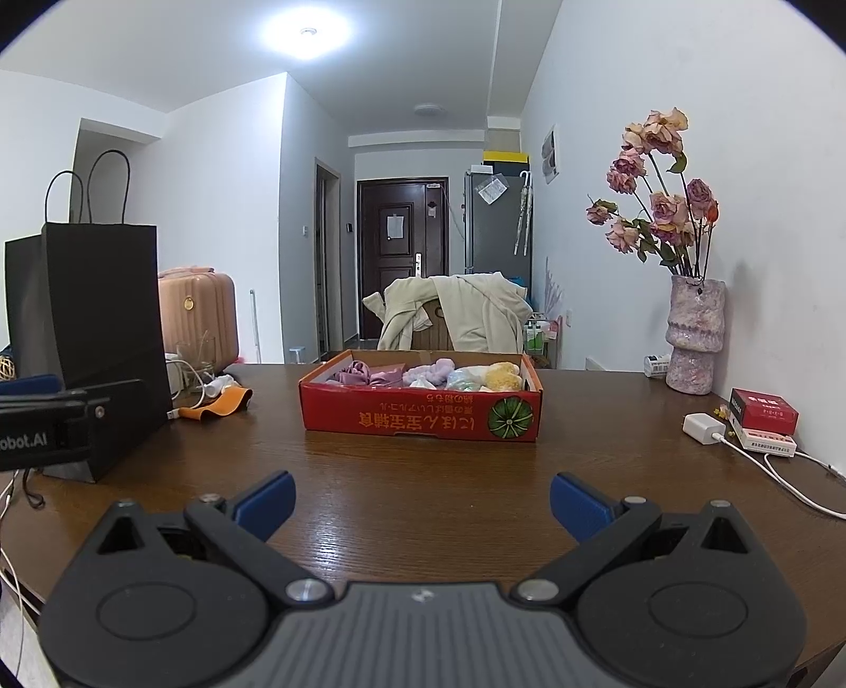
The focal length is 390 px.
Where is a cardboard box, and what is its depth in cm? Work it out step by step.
Pixel: (509, 416)
Opposite edges: (299, 388), (541, 399)
Span in the image = √((541 − 299)² + (399 − 388)²) = 242 px
Actual span ≈ 31.7 cm
Distance from the camera = focal length × actual span / span in the image = 390 × 31.7 / 242 = 51.1 cm
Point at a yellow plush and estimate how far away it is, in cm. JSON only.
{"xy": [503, 376], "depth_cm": 61.7}
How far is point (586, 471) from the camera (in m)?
0.42
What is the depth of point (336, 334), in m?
4.39
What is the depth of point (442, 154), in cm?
431.4
